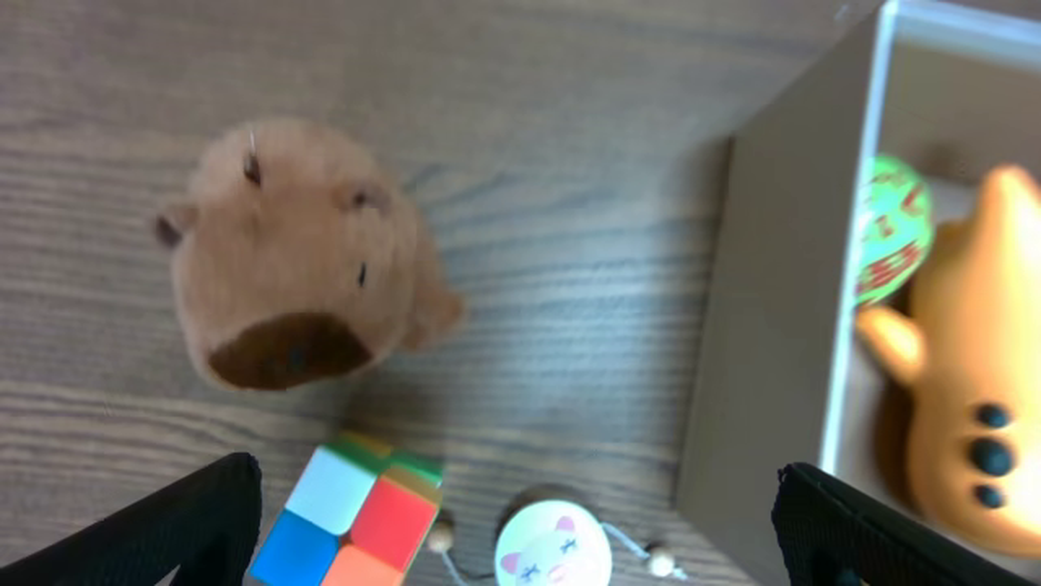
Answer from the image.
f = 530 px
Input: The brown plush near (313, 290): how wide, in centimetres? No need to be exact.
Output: 8 cm
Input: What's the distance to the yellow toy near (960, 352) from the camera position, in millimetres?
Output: 212 mm
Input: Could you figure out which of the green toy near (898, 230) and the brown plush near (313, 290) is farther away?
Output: the green toy
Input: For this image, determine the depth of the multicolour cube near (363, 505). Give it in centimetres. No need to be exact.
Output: 19 cm
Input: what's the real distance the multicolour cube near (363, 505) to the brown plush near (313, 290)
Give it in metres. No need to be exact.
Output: 0.09 m
